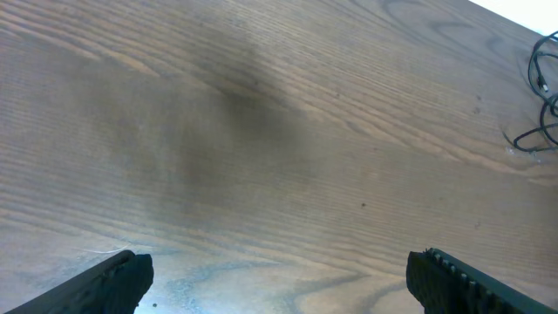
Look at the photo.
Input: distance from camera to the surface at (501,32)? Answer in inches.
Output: roughly 22.1 inches
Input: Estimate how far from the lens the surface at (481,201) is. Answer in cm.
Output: roughly 43.0 centimeters
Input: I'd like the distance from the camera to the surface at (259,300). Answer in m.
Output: roughly 0.297 meters
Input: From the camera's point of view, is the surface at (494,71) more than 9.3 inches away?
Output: yes
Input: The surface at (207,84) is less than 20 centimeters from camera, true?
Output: no
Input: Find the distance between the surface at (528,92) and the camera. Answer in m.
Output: roughly 0.539 meters
